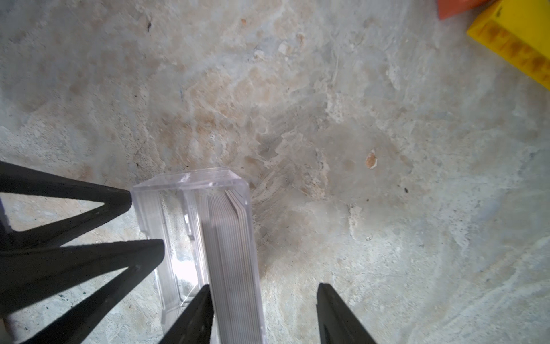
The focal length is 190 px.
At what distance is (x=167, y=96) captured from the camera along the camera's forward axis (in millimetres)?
144

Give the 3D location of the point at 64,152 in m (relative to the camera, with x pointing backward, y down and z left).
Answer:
(-0.156, -0.023, 0.164)

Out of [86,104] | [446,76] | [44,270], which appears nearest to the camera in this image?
[44,270]

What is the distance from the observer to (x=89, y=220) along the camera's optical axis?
112 millimetres

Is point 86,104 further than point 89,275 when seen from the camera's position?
Yes

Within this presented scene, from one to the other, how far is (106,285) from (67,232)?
0.038 metres

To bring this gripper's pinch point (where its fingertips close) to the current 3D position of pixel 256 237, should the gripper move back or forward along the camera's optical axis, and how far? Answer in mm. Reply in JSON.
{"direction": "forward", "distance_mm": 60}

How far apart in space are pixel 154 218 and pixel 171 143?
0.057 metres

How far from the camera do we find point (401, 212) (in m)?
0.144

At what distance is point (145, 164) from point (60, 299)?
15.5 cm

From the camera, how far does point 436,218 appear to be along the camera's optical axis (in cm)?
14.3

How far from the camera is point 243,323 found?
87mm

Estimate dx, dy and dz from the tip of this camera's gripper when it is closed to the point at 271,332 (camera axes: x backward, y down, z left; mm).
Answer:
(-74, 71, -4)

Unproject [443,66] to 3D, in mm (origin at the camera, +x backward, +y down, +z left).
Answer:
(-127, -71, -116)

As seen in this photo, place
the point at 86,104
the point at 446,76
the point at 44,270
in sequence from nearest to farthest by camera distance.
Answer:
the point at 44,270 → the point at 446,76 → the point at 86,104

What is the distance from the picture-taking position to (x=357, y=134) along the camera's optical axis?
0.138m

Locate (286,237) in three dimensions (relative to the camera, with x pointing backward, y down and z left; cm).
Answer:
(-15.4, 4.1, -1.6)

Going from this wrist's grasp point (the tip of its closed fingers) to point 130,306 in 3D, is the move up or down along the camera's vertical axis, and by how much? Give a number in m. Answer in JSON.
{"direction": "down", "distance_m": 0.055}

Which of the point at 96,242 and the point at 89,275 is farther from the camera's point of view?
the point at 96,242

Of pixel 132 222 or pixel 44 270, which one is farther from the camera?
pixel 132 222

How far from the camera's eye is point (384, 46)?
0.419 feet

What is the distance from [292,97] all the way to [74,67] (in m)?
0.165

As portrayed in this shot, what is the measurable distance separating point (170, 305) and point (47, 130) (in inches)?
6.59

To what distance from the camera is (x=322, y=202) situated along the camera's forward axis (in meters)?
0.147

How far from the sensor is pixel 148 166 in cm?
15.3

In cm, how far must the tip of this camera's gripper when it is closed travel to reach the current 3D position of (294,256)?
6.5

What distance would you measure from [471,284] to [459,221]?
50 mm
